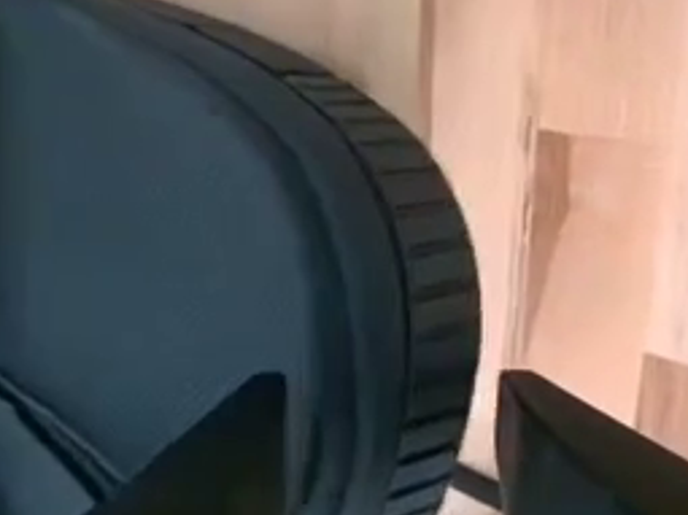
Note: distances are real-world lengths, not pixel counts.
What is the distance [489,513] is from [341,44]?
0.247 metres

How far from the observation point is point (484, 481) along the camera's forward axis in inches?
12.99

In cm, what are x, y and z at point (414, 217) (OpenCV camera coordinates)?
(0.9, -0.5, 11.5)

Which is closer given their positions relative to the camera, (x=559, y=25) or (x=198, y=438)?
(x=198, y=438)

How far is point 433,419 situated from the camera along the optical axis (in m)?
0.117

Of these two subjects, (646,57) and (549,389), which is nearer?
(549,389)

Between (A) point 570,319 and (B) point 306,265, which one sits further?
(A) point 570,319

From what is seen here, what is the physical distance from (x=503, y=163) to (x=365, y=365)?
19.6cm

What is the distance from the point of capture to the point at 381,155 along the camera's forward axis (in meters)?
0.118

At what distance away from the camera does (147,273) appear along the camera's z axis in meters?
0.140

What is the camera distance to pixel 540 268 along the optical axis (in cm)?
29.3

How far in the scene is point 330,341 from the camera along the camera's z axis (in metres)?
0.113

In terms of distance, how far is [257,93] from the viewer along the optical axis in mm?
121

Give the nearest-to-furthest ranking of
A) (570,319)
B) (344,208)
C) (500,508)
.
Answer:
(344,208), (570,319), (500,508)

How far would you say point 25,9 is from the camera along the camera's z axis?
0.151 m

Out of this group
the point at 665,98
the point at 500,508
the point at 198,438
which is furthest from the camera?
the point at 500,508

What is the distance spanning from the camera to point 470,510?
13.38 inches

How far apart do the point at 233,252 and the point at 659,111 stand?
17.3cm

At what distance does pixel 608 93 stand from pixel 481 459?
145 millimetres

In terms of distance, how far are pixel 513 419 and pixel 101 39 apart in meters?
0.087

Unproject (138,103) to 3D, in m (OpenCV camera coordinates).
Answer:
(-0.032, -0.024, 0.133)

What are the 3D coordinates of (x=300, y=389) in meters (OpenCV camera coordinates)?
(-0.006, 0.018, 0.116)
